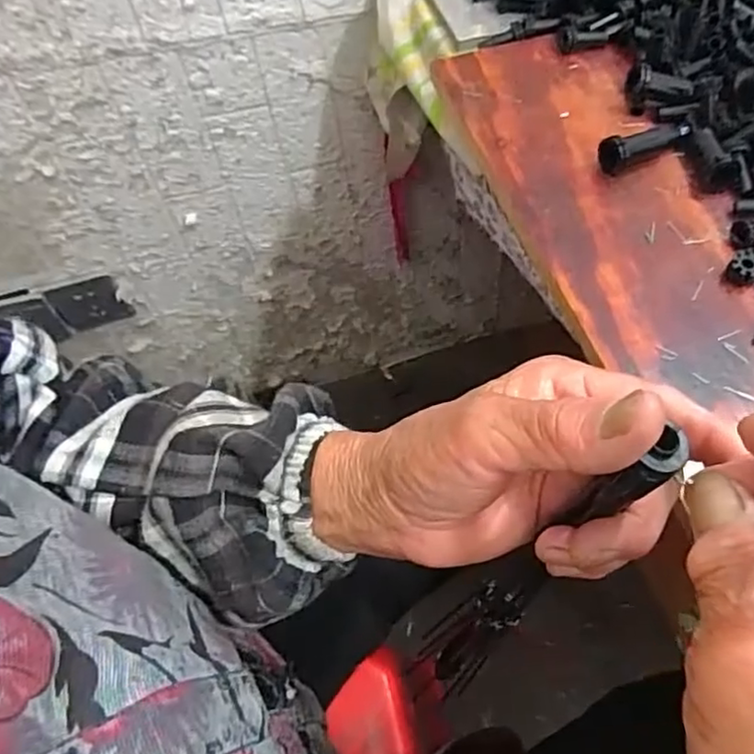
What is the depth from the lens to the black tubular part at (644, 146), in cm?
43.6
